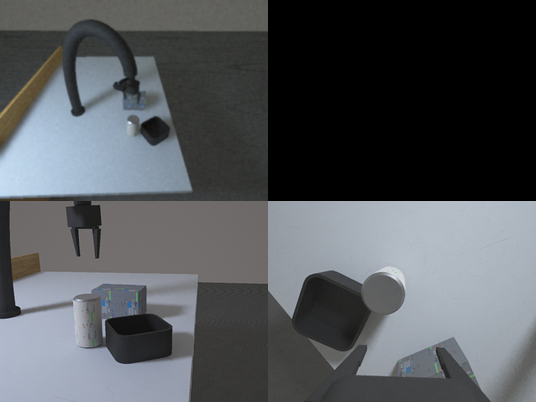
Operator: Which is the more distant of the can at pixel 384,291 and the bin at pixel 331,310?
Robot: That's the bin.
Operator: Which is the more distant of the surface at 379,239 and the surface at 282,364?
Robot: That's the surface at 282,364.
Operator: Which is the more distant of the surface at 280,397 and the surface at 472,296?
Robot: That's the surface at 280,397.
Operator: Which is the more distant of the surface at 292,301 and the surface at 279,389?
Robot: That's the surface at 279,389.
